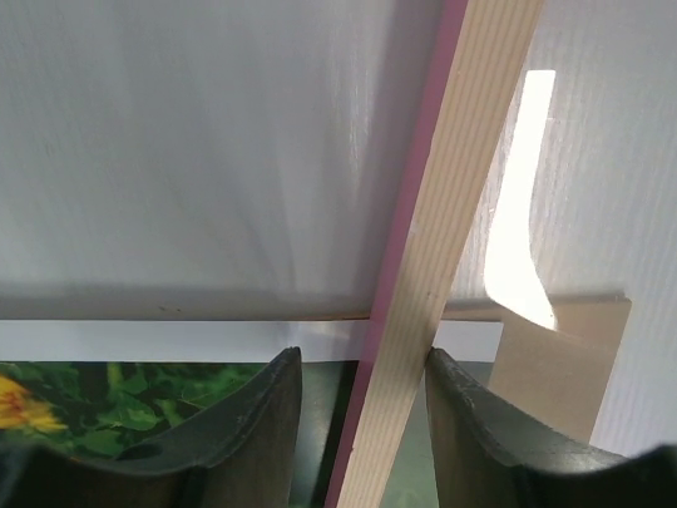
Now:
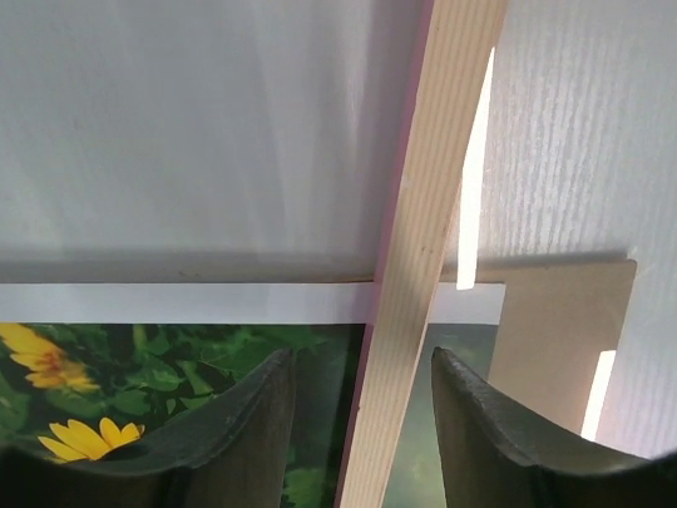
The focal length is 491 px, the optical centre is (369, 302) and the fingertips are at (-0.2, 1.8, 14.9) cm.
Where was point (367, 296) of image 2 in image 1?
[363, 333]
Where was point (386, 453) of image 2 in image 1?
[376, 487]
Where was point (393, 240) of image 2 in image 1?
[399, 279]
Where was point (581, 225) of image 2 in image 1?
[580, 265]
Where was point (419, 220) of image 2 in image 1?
[426, 265]
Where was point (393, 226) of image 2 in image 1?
[399, 267]
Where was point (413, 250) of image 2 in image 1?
[418, 292]
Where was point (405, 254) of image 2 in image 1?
[411, 294]
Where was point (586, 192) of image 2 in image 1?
[587, 234]
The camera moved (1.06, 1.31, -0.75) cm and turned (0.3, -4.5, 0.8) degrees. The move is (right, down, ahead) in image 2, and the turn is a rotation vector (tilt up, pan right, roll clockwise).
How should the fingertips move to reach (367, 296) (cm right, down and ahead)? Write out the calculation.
Same point in image 1: (363, 333)
Lens distortion: small
Corrected for the turn = (363, 333) rotated by (-0.3, 4.5, -0.8) degrees = (402, 335)
Shift in y = 335 - 296 = 39 px
Pixels from centre = 335 - 302 = 33 px
Depth = (focal length × move down - pixels from centre × move ahead) / shift = (491 × 1.31 - 33 × (-0.75)) / 39 = (643.21 - (-24.75)) / 39 = 667.96 / 39 = 17.1 cm
Right of the camera = (x - centre x) × depth / focal length = (367 - 369) × 17.1 / 491 = -0.1 cm
Down from the camera = (y - centre y) × depth / focal length = (296 - 302) × 17.1 / 491 = -0.2 cm
From the fingertips = (right, down, depth) - fingertips = (-0.1, -0.2, 17.1) - (-0.2, 1.8, 14.9) = (0.1, -2.0, 2.2) cm
Between the fingers? no
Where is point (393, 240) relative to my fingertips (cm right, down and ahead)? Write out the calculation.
Same point in image 1: (399, 279)
Lens distortion: small
Corrected for the turn = (399, 279) rotated by (-0.3, 4.5, -0.8) degrees = (438, 281)
Shift in x = 438 - 393 = 45 px
Pixels from centre = 438 - 369 = 69 px
Depth = (focal length × move right - pixels from centre × move ahead) / shift = (491 × 1.06 - 69 × (-0.75)) / 45 = (520.46 - (-51.75)) / 45 = 572.21 / 45 = 12.7 cm
Right of the camera = (x - centre x) × depth / focal length = (393 - 369) × 12.7 / 491 = 0.6 cm
Down from the camera = (y - centre y) × depth / focal length = (240 - 302) × 12.7 / 491 = -1.6 cm
From the fingertips = (right, down, depth) - fingertips = (0.6, -1.6, 12.7) - (-0.2, 1.8, 14.9) = (0.8, -3.4, -2.2) cm
Between the fingers? no
